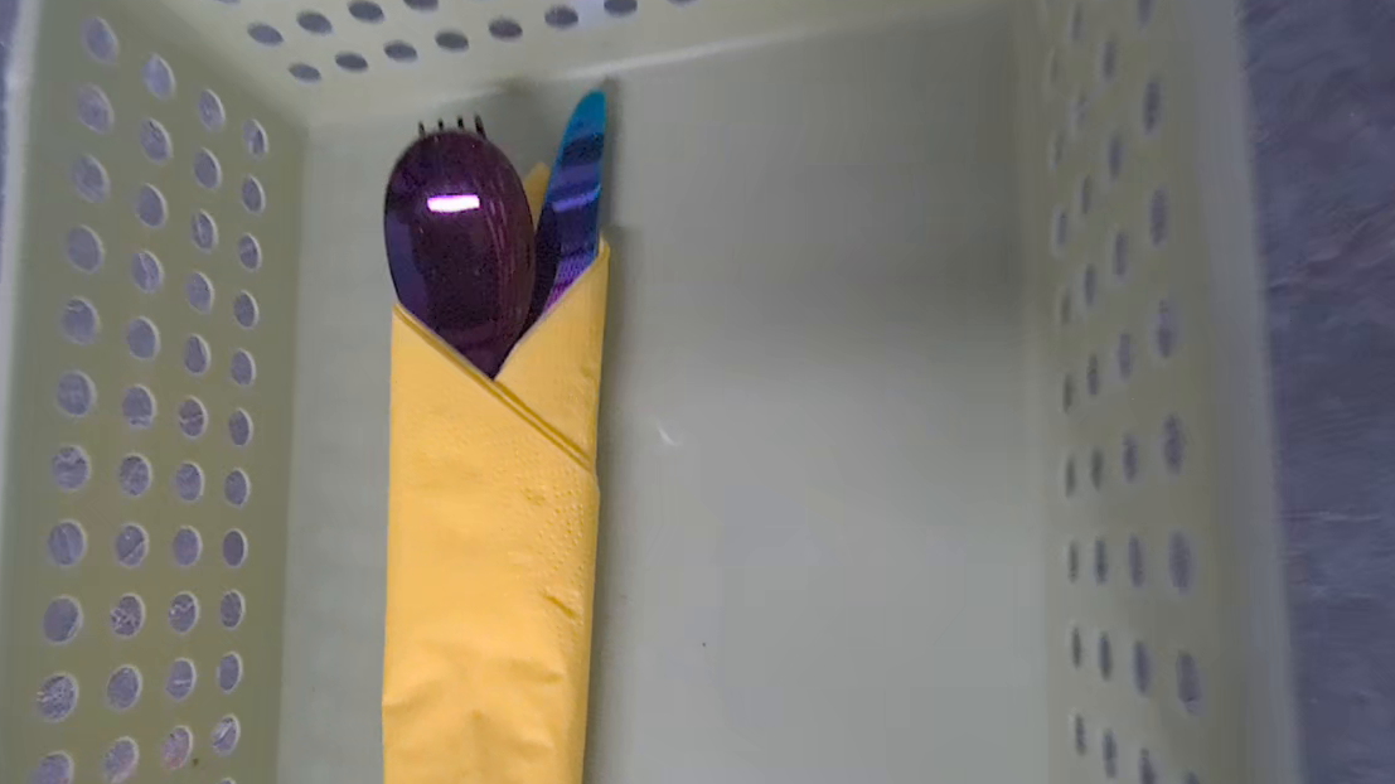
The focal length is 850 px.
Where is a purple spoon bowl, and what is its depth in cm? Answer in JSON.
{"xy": [456, 252], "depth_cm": 20.5}
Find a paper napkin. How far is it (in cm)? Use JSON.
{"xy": [488, 649], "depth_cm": 20.1}
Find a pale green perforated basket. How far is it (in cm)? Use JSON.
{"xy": [154, 492], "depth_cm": 20.0}
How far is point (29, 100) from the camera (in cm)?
17.6
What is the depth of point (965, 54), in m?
0.19
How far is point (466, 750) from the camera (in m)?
0.20
